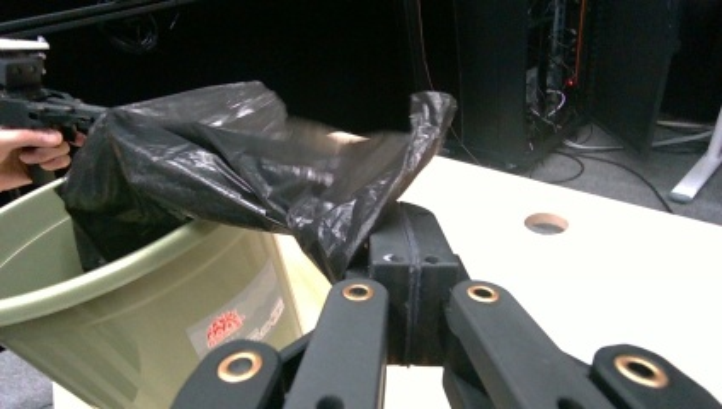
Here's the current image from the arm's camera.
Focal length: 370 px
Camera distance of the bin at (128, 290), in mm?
188mm

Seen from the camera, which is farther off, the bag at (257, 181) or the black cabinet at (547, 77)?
The black cabinet

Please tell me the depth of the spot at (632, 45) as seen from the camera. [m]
1.503m

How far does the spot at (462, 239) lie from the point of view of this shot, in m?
0.448m

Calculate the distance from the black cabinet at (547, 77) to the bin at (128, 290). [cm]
202.4cm

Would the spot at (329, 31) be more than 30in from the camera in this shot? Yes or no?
Yes

